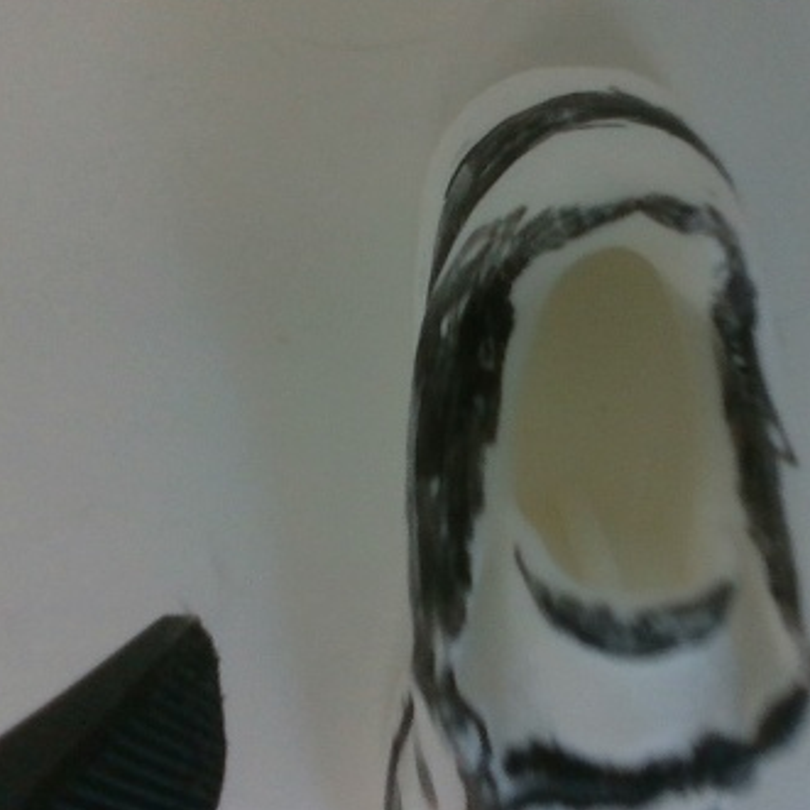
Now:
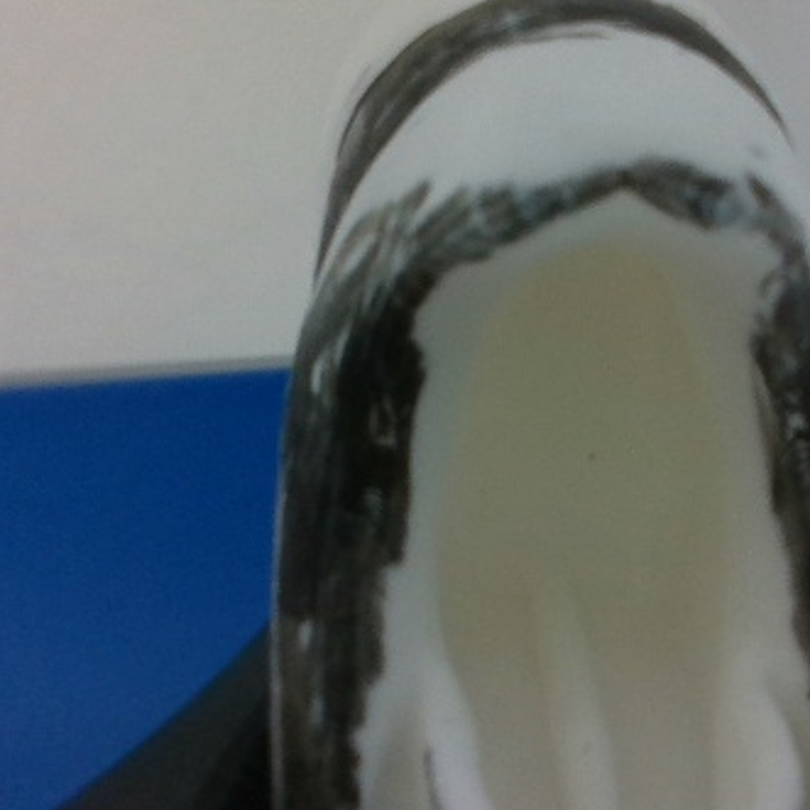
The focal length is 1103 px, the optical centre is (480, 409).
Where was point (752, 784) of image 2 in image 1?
moved
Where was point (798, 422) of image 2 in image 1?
moved
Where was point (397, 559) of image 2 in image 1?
moved
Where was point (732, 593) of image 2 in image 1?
moved
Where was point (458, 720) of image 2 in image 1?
moved
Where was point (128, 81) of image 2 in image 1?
out of view
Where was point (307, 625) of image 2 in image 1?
on the gripper
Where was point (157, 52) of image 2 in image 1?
out of view
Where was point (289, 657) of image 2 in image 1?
on the gripper
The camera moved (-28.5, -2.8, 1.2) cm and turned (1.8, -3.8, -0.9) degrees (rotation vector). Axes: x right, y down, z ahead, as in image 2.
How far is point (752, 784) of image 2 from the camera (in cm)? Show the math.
In image 1: it moved, so can't triangulate
Depth by eye ≈ 7.7 cm
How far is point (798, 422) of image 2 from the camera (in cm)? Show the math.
In image 1: it moved, so can't triangulate
Depth by eye ≈ 13.7 cm
